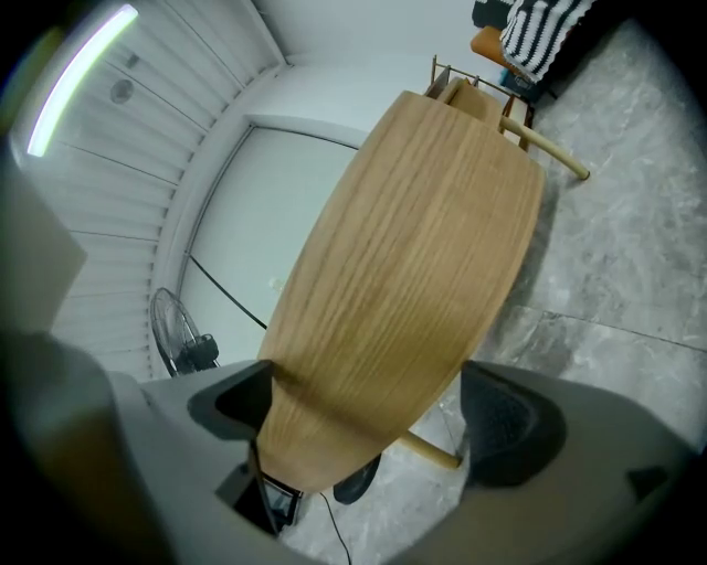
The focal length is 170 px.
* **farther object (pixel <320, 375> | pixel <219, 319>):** Pixel <219, 319>
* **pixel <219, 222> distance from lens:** 1.46 meters
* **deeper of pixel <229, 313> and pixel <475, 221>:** Pixel <229, 313>
